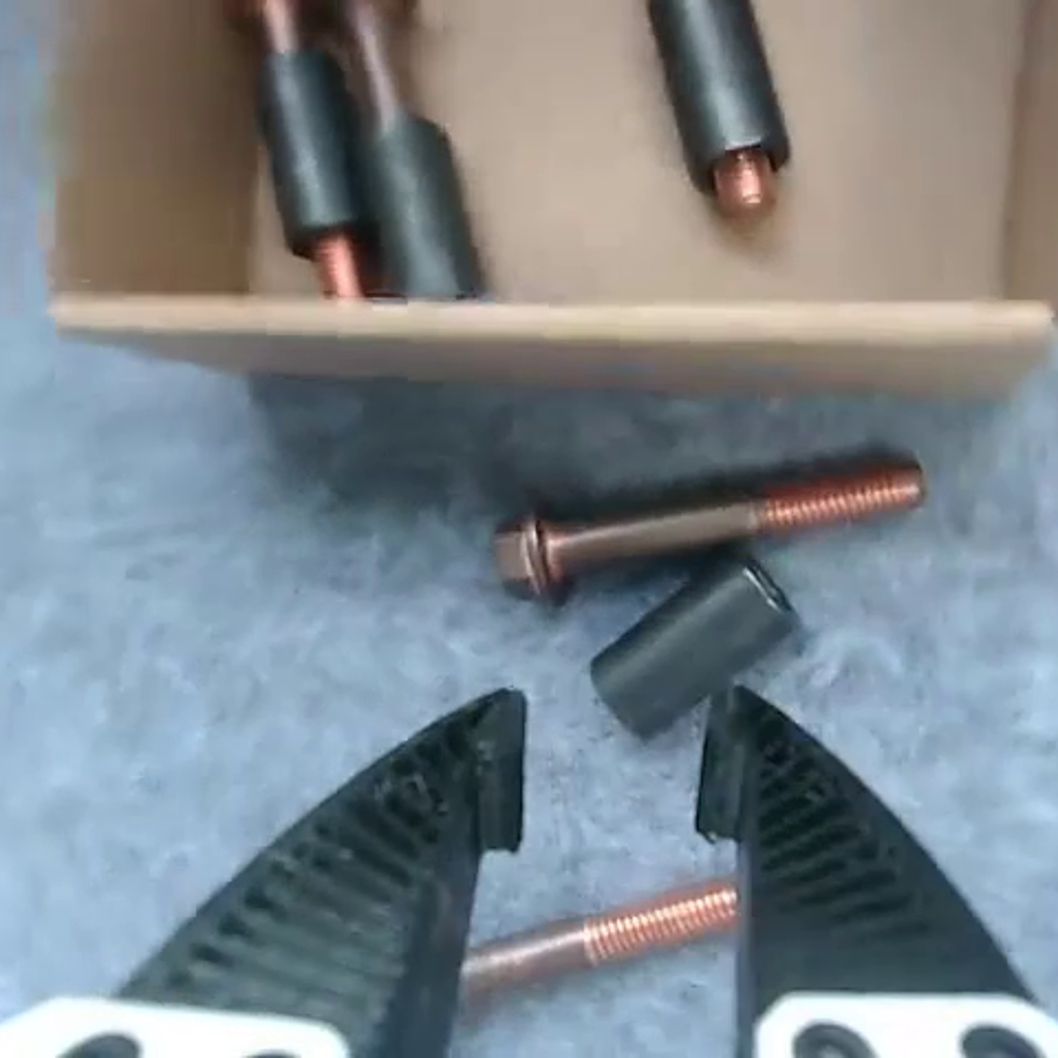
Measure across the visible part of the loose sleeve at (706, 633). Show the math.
Physical size ≈ 3.5 cm
Opposite edges: (613, 714), (770, 579)
Apparent size = √((770 − 613)² + (714 − 579)²) = 207 px
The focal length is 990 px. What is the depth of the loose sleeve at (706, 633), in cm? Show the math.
Depth = focal length × physical size ÷ apparent size = 990 × 3.5 ÷ 207 = 16.7 cm
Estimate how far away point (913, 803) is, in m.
0.171
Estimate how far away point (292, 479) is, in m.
0.204
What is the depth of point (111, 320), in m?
0.156
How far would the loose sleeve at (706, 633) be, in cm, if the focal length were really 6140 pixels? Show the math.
Depth = focal length × physical size ÷ apparent size = 6140 × 3.5 ÷ 207 = 103.8 cm
